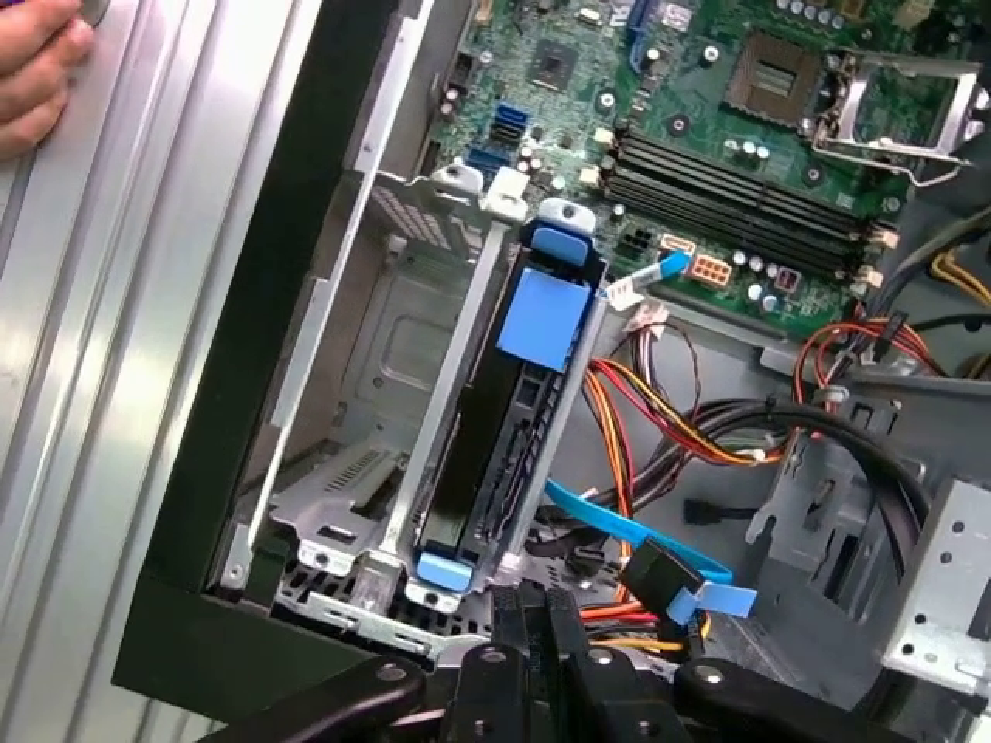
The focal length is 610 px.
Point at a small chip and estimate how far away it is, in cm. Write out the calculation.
Pixel: (555, 61)
Endpoints: (545, 87), (560, 43)
Size in pixels = √((560 − 545)² + (87 − 43)²) = 46 px
Actual size ≈ 2.4 cm
Depth = focal length × actual size / size in pixels = 610 × 2.4 / 46 = 31.8 cm
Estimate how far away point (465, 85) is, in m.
0.30
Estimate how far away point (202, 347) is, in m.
0.34
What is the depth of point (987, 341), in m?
0.33
